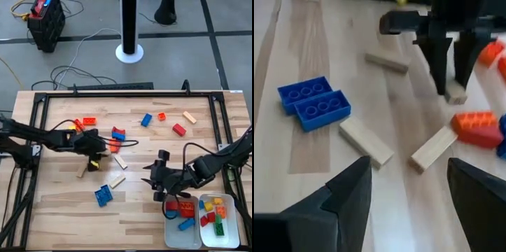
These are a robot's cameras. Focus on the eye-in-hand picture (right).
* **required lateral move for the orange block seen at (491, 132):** right
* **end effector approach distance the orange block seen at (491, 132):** 19.7 cm
